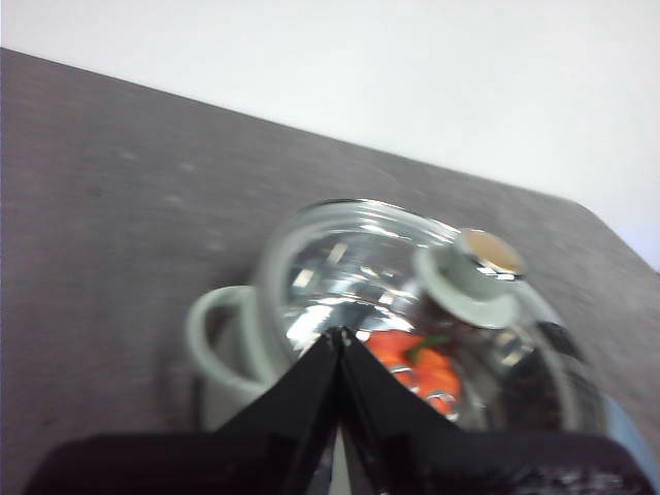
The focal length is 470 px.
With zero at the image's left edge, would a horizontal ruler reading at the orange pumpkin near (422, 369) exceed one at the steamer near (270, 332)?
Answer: yes
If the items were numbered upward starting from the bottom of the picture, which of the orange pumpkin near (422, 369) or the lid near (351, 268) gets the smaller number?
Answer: the orange pumpkin
